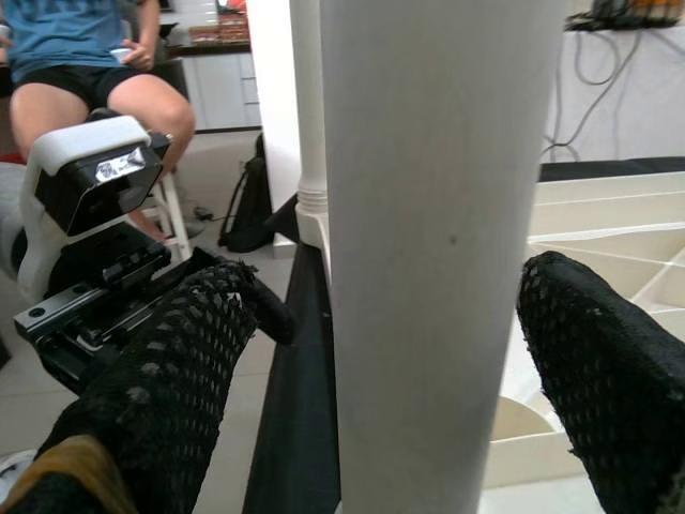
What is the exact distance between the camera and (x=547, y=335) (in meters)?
0.080

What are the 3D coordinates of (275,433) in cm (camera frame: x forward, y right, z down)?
(21.8, -3.4, 9.1)

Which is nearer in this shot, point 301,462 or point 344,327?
point 344,327

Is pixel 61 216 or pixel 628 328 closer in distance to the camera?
pixel 628 328

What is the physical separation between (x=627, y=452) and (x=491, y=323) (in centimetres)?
2.6

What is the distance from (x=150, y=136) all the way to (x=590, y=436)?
0.630 ft

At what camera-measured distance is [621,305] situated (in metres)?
0.072

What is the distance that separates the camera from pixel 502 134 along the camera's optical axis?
4.9 cm

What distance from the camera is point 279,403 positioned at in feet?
0.767

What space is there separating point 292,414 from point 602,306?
18.7 centimetres

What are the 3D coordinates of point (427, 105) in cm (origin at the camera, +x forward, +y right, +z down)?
(4.7, 0.9, -1.6)

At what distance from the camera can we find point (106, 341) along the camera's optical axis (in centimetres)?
18.8

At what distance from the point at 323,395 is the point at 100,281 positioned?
12.6 cm

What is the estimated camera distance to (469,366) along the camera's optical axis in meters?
0.066

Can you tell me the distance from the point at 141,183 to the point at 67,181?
0.033 m

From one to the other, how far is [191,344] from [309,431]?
0.164 m

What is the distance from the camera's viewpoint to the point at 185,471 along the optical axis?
65 millimetres

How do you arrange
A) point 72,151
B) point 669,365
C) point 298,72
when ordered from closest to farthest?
point 669,365 → point 72,151 → point 298,72

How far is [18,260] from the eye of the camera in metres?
0.211

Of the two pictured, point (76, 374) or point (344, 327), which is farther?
point (76, 374)

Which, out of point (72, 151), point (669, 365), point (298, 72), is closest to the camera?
point (669, 365)

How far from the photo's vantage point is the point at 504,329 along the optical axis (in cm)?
6.5

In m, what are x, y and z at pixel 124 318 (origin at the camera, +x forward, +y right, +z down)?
(0.199, -0.100, 0.030)
